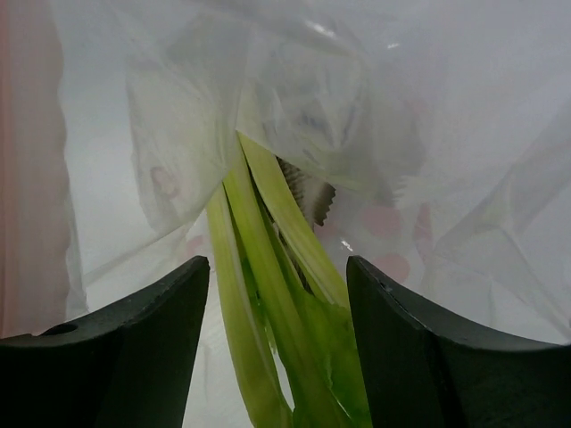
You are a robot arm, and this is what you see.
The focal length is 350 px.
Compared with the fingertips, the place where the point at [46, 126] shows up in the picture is higher.
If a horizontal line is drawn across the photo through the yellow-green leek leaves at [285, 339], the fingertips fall above it.
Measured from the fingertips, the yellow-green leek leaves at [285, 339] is 0.032 m away.
